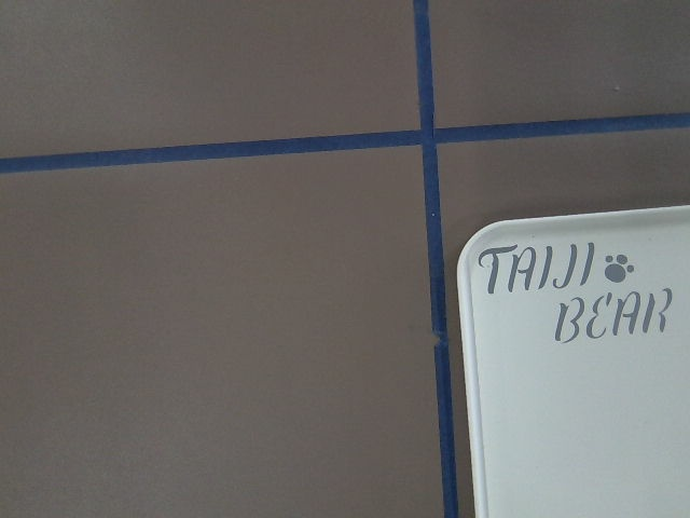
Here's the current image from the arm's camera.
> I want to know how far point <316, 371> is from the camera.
About 34 centimeters.
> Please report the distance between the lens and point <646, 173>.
About 34 centimeters.
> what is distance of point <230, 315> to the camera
About 34 centimeters.
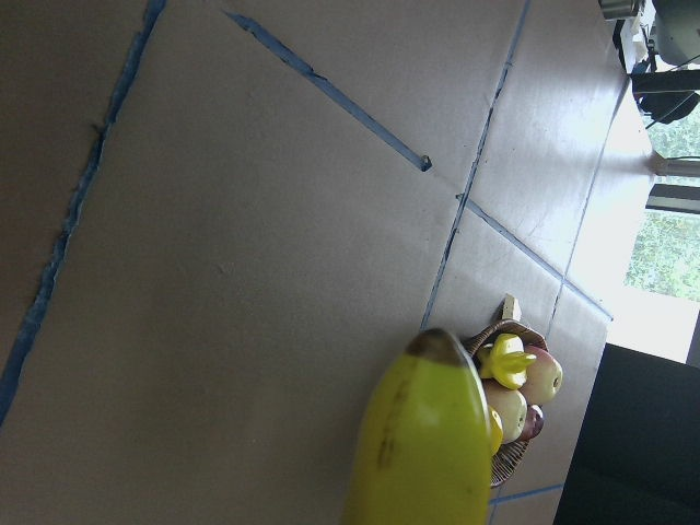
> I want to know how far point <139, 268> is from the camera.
About 32 centimeters.
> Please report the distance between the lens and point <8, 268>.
About 27 centimeters.
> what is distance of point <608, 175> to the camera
About 97 centimeters.
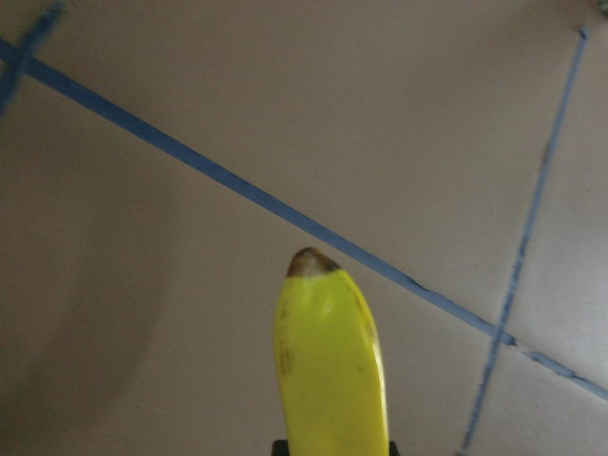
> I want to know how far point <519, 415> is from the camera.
About 42 centimeters.
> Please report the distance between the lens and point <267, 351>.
About 30 centimeters.
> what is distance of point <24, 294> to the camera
About 23 centimeters.
